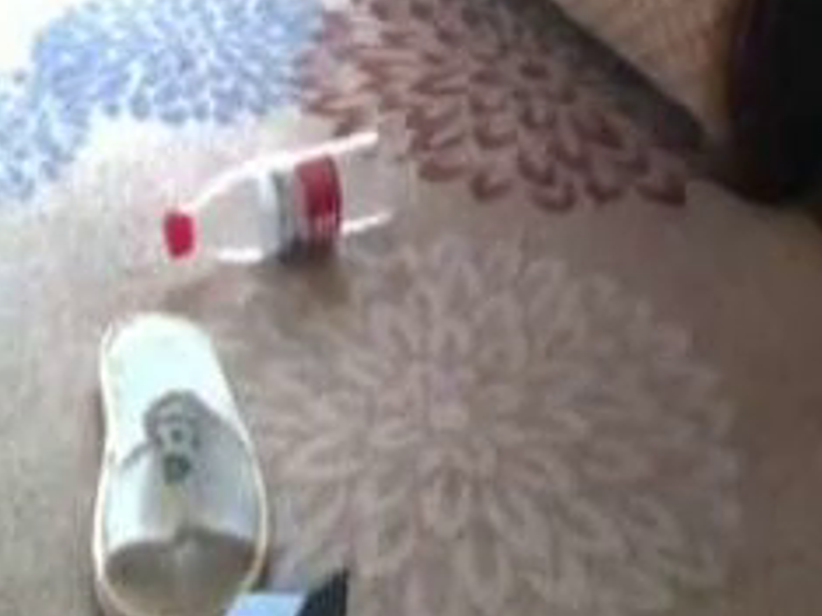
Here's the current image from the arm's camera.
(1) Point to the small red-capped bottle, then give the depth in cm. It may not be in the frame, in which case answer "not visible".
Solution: column 267, row 208, 97.0 cm
